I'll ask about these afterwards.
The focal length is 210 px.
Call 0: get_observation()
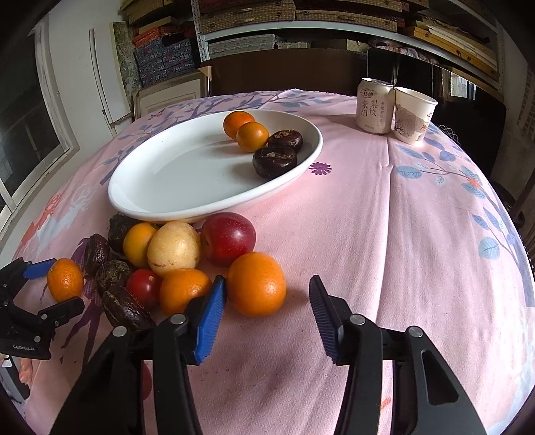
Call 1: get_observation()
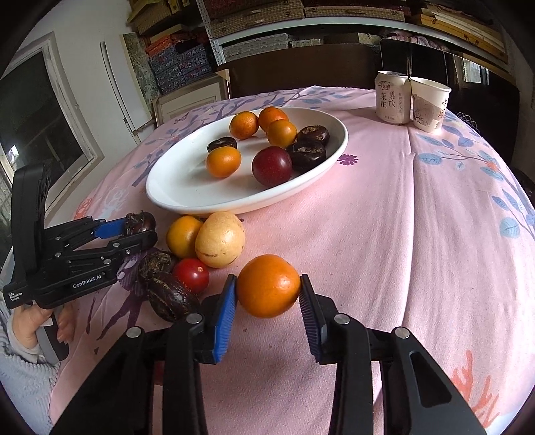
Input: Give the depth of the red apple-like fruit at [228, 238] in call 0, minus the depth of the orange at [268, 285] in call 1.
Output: 2.6 centimeters.
